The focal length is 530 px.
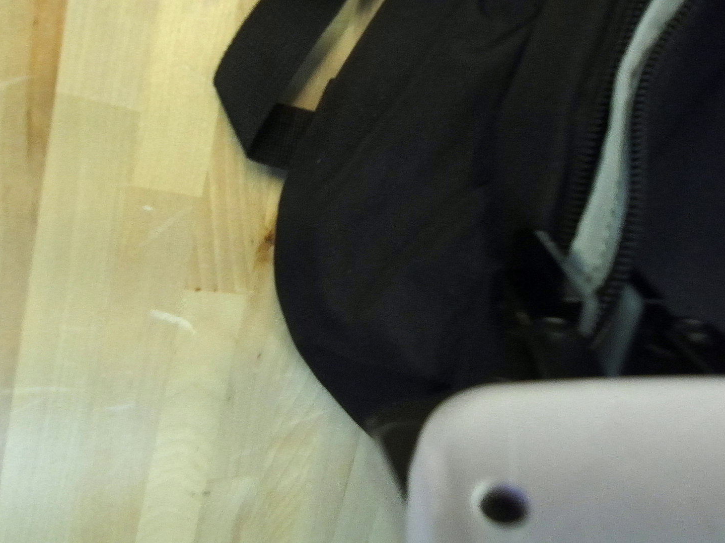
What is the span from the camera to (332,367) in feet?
0.733

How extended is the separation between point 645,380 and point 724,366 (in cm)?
2.6

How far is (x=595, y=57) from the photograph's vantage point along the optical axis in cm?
14.7

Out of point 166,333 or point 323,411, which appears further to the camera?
point 323,411

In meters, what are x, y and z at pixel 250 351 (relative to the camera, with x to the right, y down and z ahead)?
(-0.052, 0.037, 0.246)

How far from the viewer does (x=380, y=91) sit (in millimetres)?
207

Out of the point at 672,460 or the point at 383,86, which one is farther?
the point at 383,86

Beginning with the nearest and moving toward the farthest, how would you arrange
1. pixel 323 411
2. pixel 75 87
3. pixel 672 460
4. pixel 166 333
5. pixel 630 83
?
pixel 672 460
pixel 630 83
pixel 75 87
pixel 166 333
pixel 323 411

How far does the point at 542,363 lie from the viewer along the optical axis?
4.38 inches

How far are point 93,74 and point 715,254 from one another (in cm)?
30.3

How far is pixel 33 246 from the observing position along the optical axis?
0.615 ft

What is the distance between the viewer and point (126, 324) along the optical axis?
21.2 centimetres

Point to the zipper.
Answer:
(639, 166)

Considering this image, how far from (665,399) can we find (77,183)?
0.191 meters

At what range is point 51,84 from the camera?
0.581 feet

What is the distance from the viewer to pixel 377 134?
8.11 inches

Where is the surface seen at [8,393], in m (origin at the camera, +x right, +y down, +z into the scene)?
(-0.134, 0.046, 0.197)

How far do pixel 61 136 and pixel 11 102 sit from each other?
0.018m
